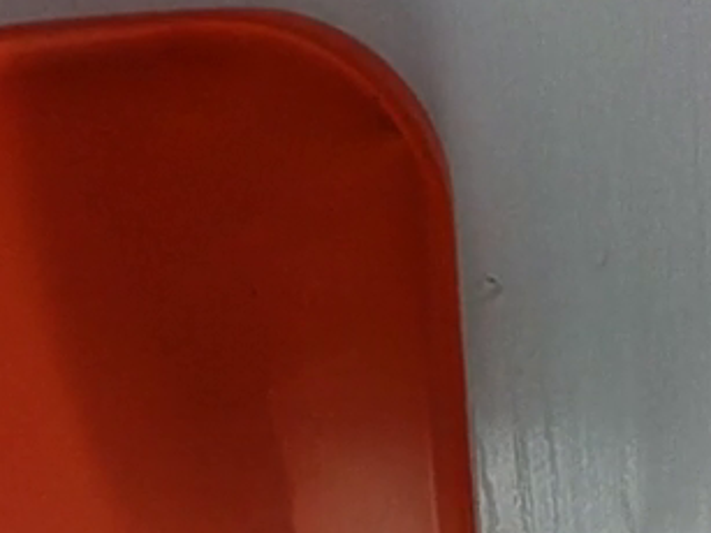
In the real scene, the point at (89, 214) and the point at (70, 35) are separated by 2.2 centimeters, point to point.
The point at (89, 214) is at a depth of 9.4 centimeters.
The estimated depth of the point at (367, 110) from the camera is 8.5 centimeters.
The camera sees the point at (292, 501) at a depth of 10.6 centimeters.
